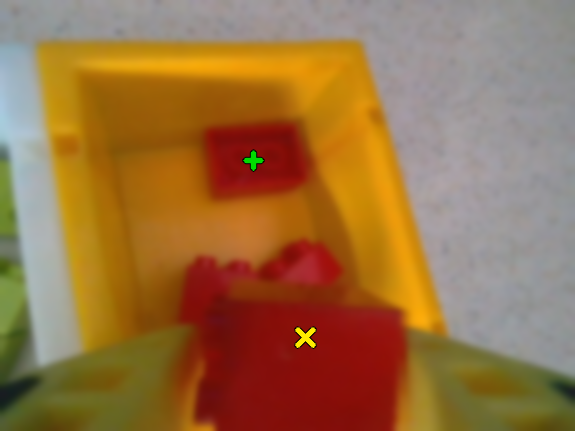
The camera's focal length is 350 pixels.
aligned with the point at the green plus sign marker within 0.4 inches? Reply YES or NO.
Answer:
NO
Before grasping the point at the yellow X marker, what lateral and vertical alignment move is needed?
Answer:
0.1 inches to the right and 0.6 inches up
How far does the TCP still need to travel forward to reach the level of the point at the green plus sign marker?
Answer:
4.1 inches
